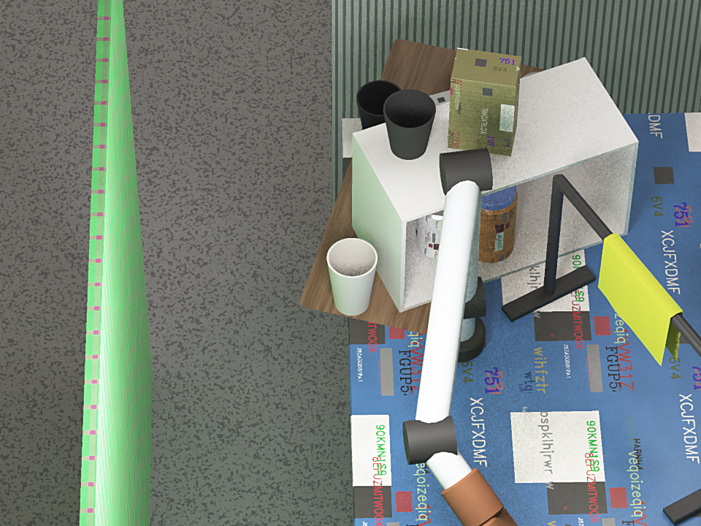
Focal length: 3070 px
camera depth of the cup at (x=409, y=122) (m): 4.8
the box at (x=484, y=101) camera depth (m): 4.7
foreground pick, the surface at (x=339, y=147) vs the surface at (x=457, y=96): surface at (x=457, y=96)
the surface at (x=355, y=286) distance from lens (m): 4.8
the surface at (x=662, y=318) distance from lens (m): 4.5
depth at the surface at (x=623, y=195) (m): 4.9
